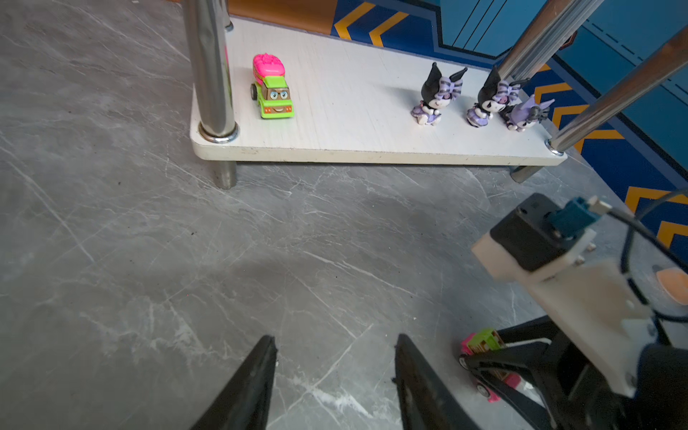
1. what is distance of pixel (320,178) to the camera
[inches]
11.4
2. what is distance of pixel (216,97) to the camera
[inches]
6.7
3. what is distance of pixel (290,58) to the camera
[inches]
11.1
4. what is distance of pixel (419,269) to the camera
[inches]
10.5
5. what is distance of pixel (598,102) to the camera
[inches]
12.2
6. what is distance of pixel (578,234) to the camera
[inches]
5.2
